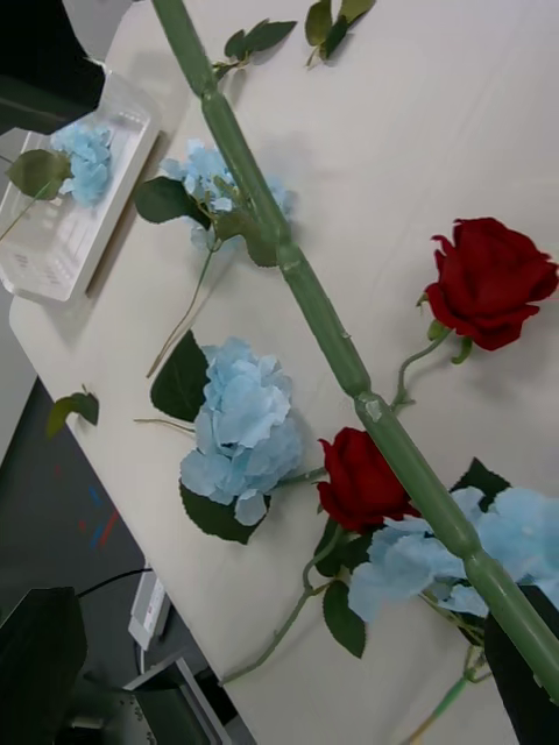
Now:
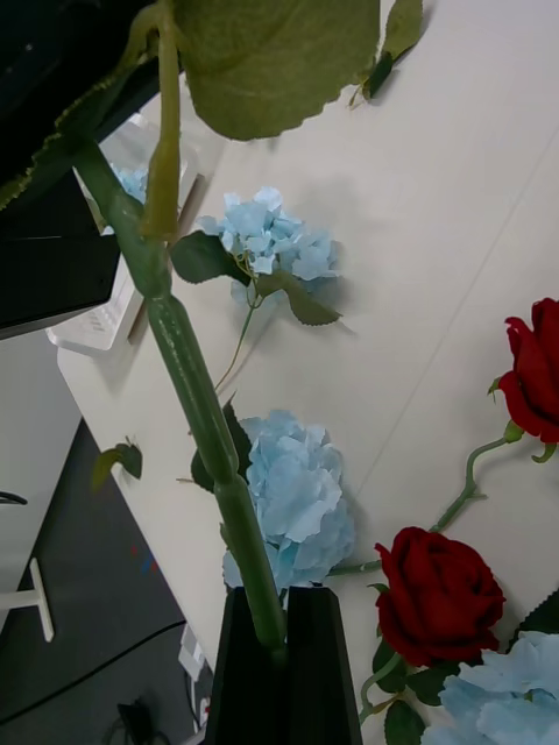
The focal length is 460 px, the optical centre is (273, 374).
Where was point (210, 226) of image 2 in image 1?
[173, 170]
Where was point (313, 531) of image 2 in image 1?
[264, 436]
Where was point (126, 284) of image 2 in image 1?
[85, 239]
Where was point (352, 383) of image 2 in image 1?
[302, 316]
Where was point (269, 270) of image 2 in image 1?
[229, 208]
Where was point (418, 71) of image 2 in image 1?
[370, 35]
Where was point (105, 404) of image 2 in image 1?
[60, 358]
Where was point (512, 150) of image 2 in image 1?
[447, 106]
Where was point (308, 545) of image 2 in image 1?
[258, 452]
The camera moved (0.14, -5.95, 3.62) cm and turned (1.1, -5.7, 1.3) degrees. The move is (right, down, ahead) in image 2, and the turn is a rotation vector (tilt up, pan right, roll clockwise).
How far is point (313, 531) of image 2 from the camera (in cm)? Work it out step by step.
Match in image 1: (264, 436)
Lens distortion: small
Without the rotation = (264, 436) rotated by (-1.1, 5.7, -1.3) degrees = (311, 445)
Parallax in y = 445 − 531 = -86 px
Pixels from centre = 445 − 374 = 71 px
Depth = (focal length × move down − pixels from centre × move ahead) / parallax = (460 × (-5.95) − 71 × 3.62) / (-86) = (-2737 − 257.02) / (-86) = -2994.02 / (-86) = 34.8 cm
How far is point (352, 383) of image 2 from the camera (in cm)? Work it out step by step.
Match in image 1: (302, 316)
Lens distortion: small
Without the rotation = (302, 316) rotated by (-1.1, 5.7, -1.3) degrees = (347, 323)
Parallax in y = 323 − 383 = -60 px
Pixels from centre = 323 − 374 = -51 px
Depth = (focal length × move down − pixels from centre × move ahead) / parallax = (460 × (-5.95) − (-51) × 3.62) / (-60) = (-2737 − (-184.62)) / (-60) = -2552.38 / (-60) = 42.5 cm
